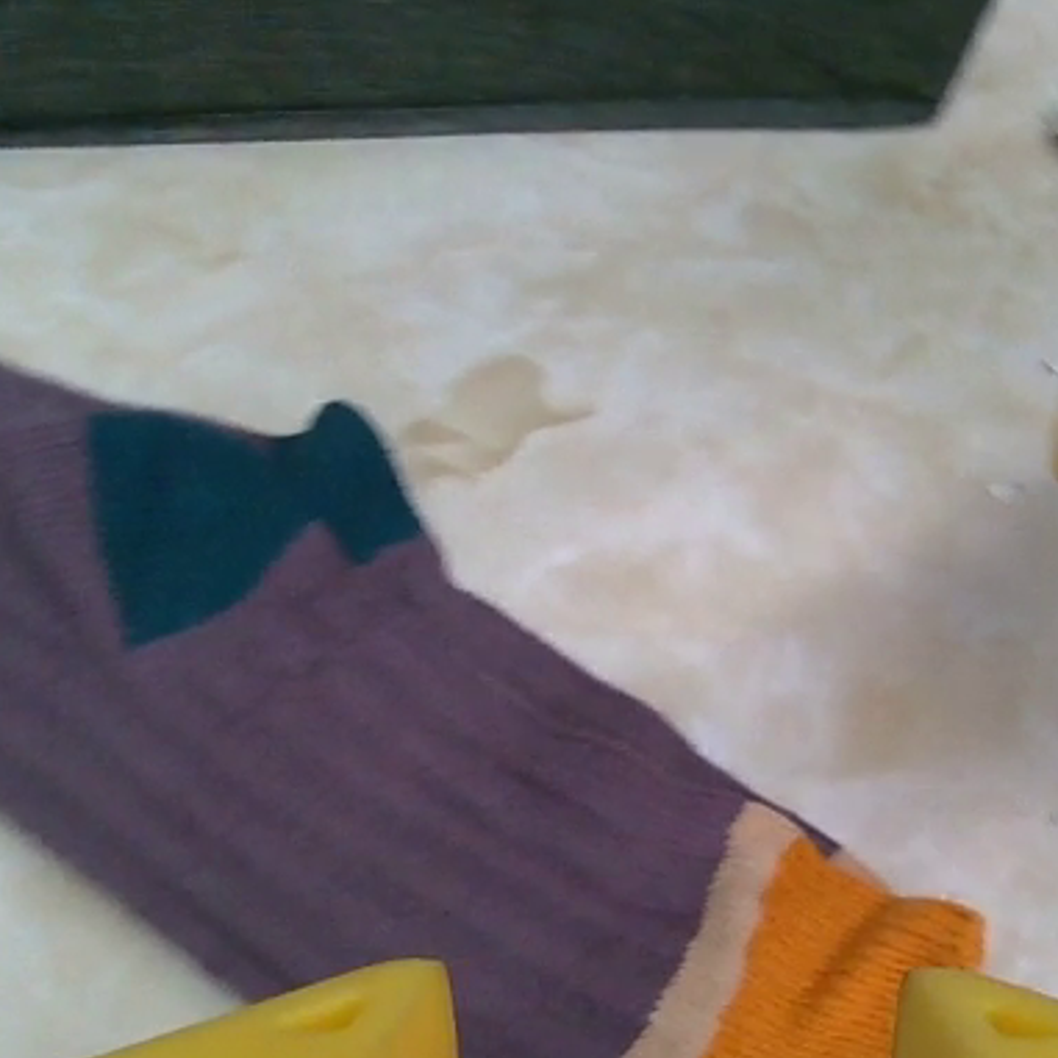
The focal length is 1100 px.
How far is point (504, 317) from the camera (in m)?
0.272
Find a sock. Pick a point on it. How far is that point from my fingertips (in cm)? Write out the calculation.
Where the fingertips would meet: at (676, 1019), depth ≈ 9.4 cm
Sock: at (181, 640), depth ≈ 20.4 cm
Ahead = object depth - fingertip depth = 20.4 - 9.4 = 11.0 cm
Right of the fingertips ≈ -9.2 cm
Down from the fingertips ≈ -3.1 cm
Straight-line distance = √(ahead² + right² + down²) = √(11.0² + (-9.2)² + (-3.1)²) = 14.7 cm
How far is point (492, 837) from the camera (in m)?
0.198
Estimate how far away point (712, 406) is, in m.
0.272
